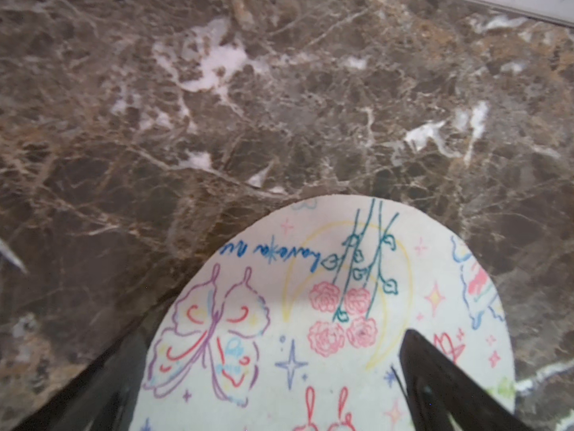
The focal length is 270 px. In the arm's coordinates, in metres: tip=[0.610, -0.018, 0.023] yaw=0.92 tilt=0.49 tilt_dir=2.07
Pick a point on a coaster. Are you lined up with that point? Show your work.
Coaster: pixel (276, 347)
Going straight down, the gripper lands at: (270, 333)
Error right in the image ≈ 0.002 m
Error up in the image ≈ -0.005 m
Image right, in the arm's axes = (cos(yaw), sin(yaw)) = (cos(0.92), sin(0.92)) = (0.606, 0.796)
Image up, in the arm's axes = (-sin(yaw), cos(yaw)) = (-0.796, 0.606)
Move = error right · image right + error up · image up = 0.002 · (0.606, 0.796) + (-0.005) · (-0.796, 0.606) = (0.005, -0.001) m
Target = tip + move = (0.610, -0.018) + (0.005, -0.001) = (0.615, -0.019) m
Length of the move = √(0.005² + (-0.001)²) = 0.005 m
Lined up (within 0.02 m)? 0.005 < 0.02, so yes
